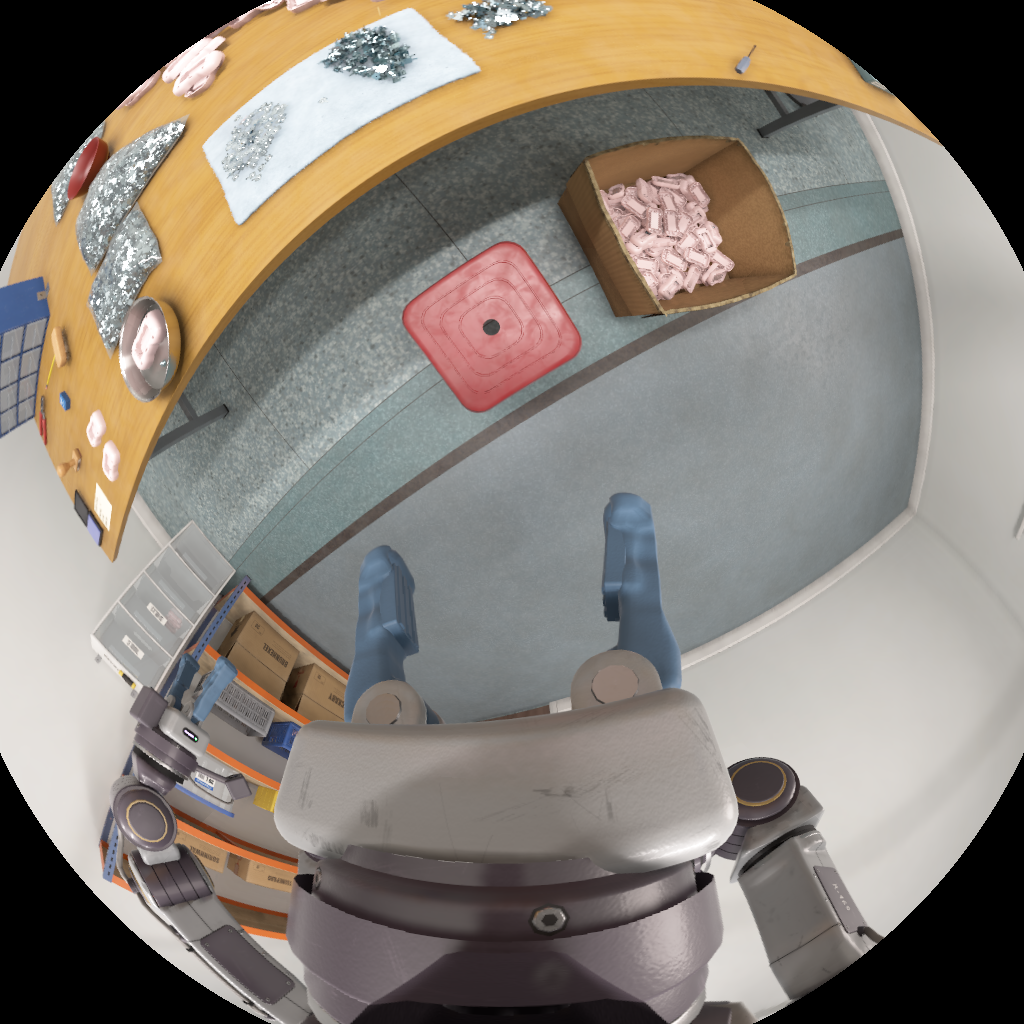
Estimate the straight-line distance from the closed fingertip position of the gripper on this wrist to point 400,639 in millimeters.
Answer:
49

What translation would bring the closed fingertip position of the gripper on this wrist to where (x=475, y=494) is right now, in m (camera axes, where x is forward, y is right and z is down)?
(1.121, -0.130, -0.076)

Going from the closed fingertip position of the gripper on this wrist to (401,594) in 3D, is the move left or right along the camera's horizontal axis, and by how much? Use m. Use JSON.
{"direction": "left", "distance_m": 0.032}

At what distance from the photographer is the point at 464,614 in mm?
1580

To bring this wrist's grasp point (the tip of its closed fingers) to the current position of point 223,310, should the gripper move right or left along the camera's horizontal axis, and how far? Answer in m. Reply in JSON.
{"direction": "left", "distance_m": 0.344}

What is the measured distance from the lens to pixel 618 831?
26 mm

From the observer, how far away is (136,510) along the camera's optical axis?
1130mm

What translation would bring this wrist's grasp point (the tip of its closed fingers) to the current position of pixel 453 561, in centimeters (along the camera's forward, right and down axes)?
(128.4, -24.2, 19.6)

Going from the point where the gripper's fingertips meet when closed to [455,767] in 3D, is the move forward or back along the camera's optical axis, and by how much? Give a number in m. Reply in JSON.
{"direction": "back", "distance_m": 0.085}

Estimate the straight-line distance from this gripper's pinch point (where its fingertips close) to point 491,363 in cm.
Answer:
55.1

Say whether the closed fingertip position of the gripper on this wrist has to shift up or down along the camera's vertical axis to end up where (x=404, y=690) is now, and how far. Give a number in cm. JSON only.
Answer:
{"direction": "down", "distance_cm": 2.9}

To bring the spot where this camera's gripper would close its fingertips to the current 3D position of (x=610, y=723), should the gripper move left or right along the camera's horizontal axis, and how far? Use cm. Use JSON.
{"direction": "right", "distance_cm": 1.7}

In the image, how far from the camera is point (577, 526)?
1.326 m

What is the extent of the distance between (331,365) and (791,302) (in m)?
1.723

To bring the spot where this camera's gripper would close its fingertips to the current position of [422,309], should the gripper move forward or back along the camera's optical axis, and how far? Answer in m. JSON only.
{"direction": "forward", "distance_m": 0.409}

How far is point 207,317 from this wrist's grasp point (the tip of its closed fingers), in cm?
47.2

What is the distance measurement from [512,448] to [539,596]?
718mm

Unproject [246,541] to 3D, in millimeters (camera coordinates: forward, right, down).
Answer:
(1347, -1332, 148)

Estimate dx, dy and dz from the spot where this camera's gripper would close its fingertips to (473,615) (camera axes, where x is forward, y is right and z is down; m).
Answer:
(1.462, -0.182, 0.487)

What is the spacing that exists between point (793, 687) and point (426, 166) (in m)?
2.817
